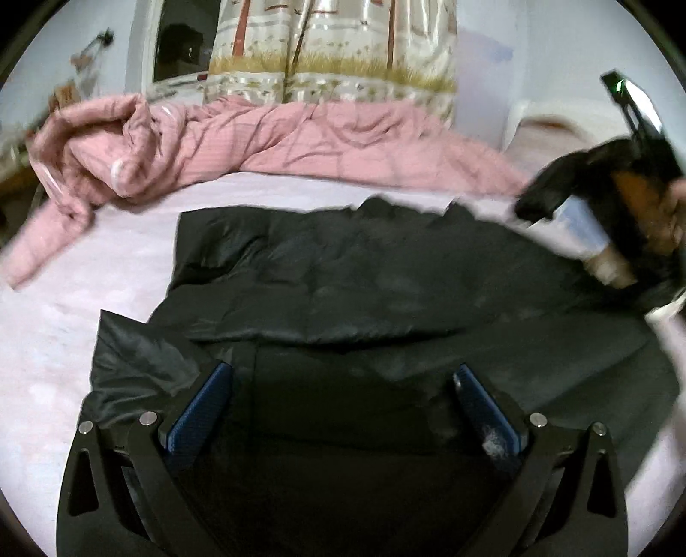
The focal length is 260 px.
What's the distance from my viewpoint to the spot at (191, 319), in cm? 13.9
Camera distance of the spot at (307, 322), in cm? 14.2
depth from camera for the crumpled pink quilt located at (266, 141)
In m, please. 0.550
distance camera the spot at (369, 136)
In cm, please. 63.7
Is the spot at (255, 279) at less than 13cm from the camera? No
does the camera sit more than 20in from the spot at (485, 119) Yes
